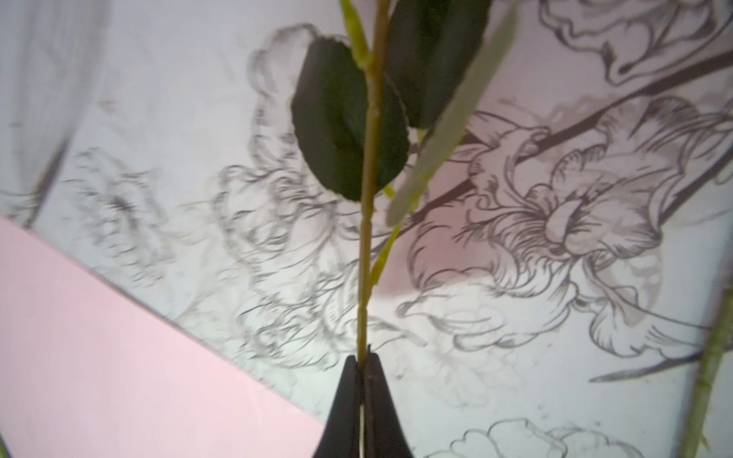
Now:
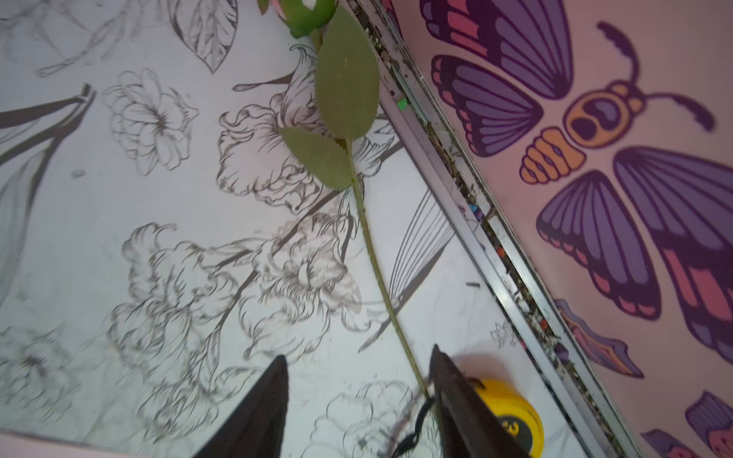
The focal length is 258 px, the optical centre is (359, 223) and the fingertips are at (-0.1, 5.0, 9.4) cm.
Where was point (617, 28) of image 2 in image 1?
out of view
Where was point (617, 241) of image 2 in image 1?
out of view
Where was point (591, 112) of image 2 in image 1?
out of view
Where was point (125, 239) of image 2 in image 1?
[257, 47]
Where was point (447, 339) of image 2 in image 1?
out of view
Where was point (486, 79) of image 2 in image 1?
out of view
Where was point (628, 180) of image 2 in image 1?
out of view
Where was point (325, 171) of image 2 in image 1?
out of view
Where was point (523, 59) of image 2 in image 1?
out of view
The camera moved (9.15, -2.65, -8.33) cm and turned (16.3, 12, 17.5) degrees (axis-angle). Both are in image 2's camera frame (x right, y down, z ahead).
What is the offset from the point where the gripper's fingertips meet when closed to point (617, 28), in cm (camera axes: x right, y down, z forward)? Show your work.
Match in image 1: out of view, so can't triangulate
Depth by eye ≈ 9.7 cm
Right of the camera ≈ 9.8 cm
Down from the camera ≈ -6.9 cm
From the fingertips = (right, down, depth) − fingertips = (9.8, -6.9, 9.7) − (-0.1, 5.0, 9.4) = (9.9, -11.9, 0.3) cm
Between the fingers? no
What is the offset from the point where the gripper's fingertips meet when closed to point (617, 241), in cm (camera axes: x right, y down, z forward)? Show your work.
Match in image 1: out of view, so can't triangulate
Depth by eye ≈ 15.0 cm
Right of the camera = (x − centre x) × depth ÷ focal length = (617 − 359) × 15.0 ÷ 258 = 15.0 cm
Down from the camera = (y − centre y) × depth ÷ focal length = (241 − 223) × 15.0 ÷ 258 = 1.0 cm
From the fingertips = (right, down, depth) − fingertips = (15.0, 1.0, 15.0) − (-0.1, 5.0, 9.4) = (15.1, -4.0, 5.6) cm
Between the fingers? no
